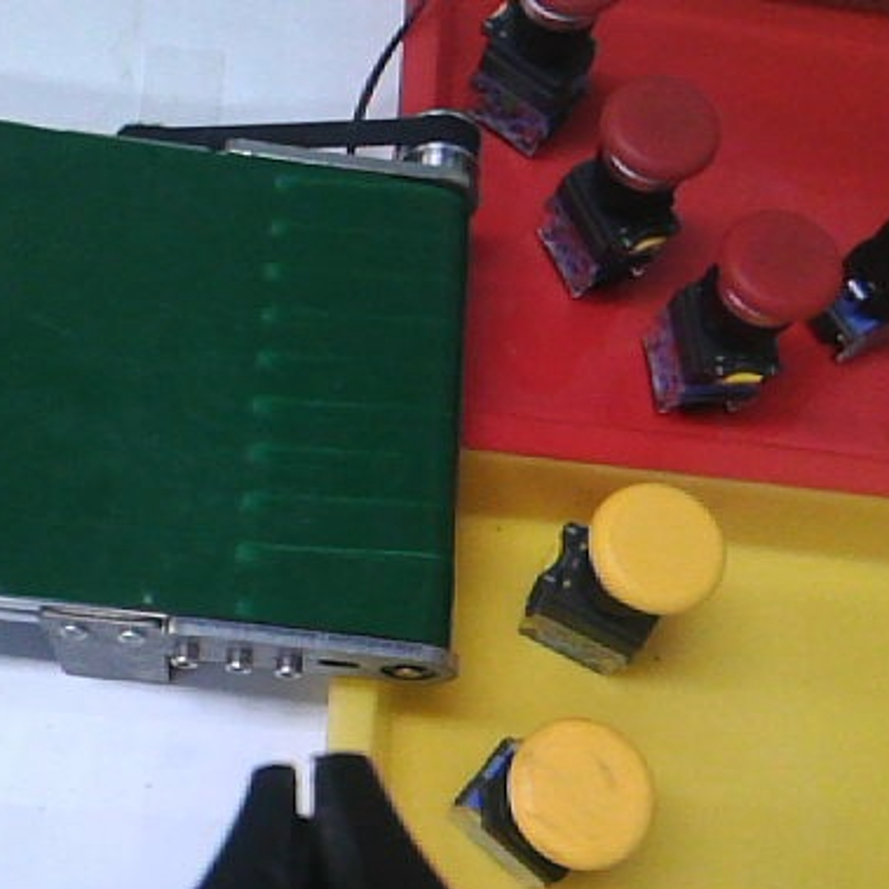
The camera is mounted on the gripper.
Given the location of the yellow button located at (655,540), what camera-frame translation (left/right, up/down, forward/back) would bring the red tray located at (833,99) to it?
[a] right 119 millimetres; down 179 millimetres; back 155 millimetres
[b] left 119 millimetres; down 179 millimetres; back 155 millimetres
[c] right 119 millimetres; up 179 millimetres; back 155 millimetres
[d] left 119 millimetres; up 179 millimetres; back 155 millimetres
b
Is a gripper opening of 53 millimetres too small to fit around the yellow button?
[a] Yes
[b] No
b
